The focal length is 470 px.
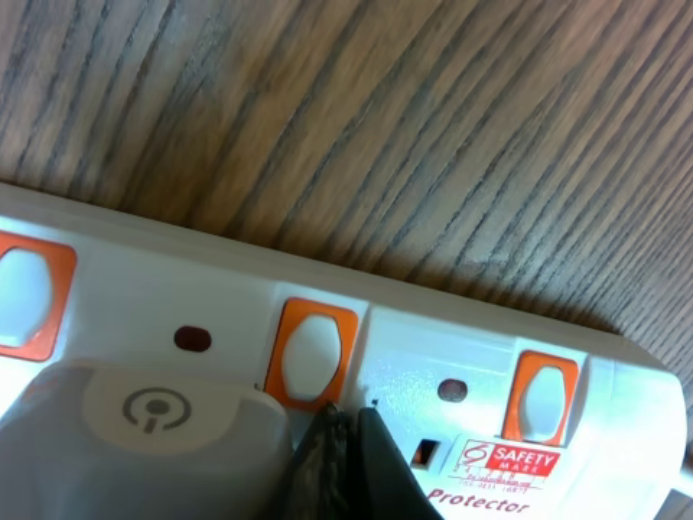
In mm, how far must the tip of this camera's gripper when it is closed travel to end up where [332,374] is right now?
12

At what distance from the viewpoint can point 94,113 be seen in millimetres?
95

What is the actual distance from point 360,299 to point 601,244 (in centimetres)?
6.9

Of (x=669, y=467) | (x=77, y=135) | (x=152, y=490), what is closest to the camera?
(x=152, y=490)

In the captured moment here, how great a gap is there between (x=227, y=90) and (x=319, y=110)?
0.019 meters

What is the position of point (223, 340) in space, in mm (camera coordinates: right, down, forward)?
(-24, 15, 91)

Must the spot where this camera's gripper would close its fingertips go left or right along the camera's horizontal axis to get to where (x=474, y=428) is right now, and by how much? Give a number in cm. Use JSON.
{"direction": "right", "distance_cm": 2.7}

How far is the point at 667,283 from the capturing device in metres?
0.128

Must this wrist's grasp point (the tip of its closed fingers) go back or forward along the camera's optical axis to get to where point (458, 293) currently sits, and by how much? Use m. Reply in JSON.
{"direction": "forward", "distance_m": 0.026}

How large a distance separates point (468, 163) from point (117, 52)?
78mm

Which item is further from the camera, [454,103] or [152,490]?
[454,103]

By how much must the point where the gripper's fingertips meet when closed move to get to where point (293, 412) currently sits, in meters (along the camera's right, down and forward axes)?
(-0.012, -0.003, 0.001)

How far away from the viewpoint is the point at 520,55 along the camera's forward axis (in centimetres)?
10.1

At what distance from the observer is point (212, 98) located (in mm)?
97

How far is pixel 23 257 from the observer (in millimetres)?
83

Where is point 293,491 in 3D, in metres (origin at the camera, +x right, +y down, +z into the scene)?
(-0.007, 0.030, 0.061)

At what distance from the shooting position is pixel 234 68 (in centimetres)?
9.5

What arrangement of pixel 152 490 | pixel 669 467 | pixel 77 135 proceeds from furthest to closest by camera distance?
pixel 669 467
pixel 77 135
pixel 152 490

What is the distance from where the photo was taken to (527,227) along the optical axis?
0.382 feet

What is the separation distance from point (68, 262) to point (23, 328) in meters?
0.014

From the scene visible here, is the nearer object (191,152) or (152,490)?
(152,490)

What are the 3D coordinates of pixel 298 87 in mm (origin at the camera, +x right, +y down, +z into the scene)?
(-10, -36, 98)

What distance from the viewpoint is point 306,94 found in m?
0.099

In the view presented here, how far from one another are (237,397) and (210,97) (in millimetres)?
60

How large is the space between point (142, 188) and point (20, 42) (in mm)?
34

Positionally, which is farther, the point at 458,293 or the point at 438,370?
the point at 458,293

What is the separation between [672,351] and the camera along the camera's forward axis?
0.138 m
